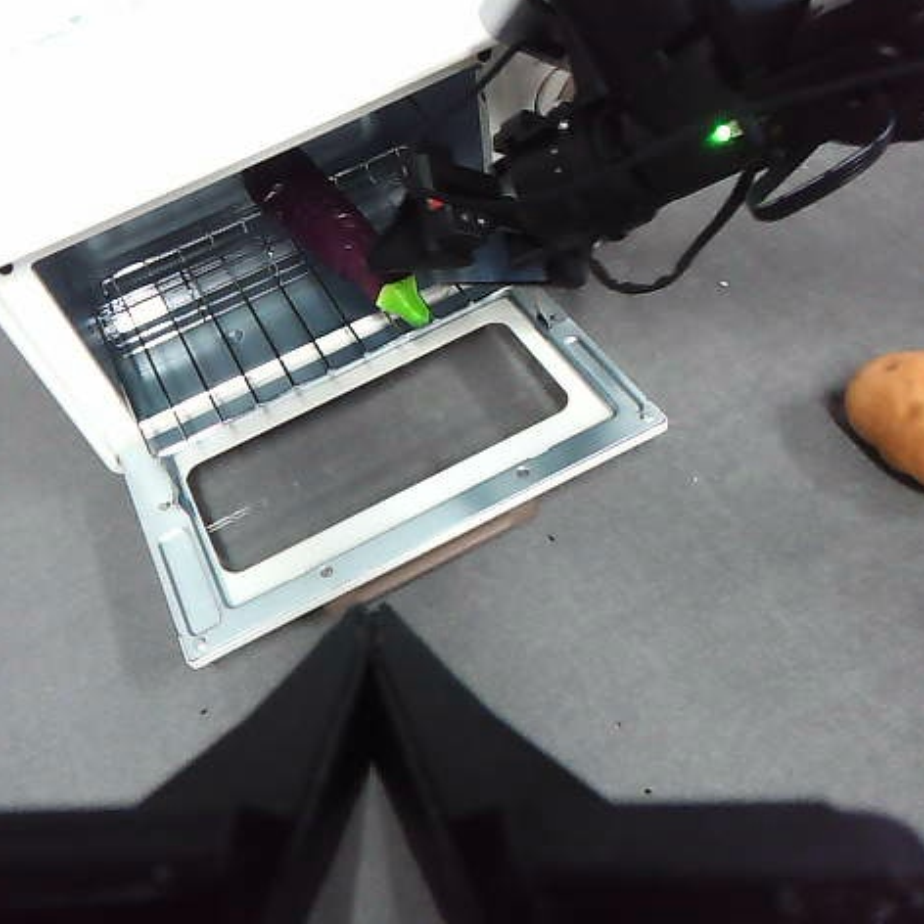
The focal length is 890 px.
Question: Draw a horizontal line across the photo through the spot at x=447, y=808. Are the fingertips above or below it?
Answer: above

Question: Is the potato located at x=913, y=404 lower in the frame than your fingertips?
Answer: no

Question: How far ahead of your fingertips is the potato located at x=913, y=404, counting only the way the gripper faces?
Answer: 33.5 cm

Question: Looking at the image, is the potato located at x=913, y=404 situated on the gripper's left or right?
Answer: right

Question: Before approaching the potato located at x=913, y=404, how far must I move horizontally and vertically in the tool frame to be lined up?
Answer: right: 27.8 cm and down: 6.5 cm

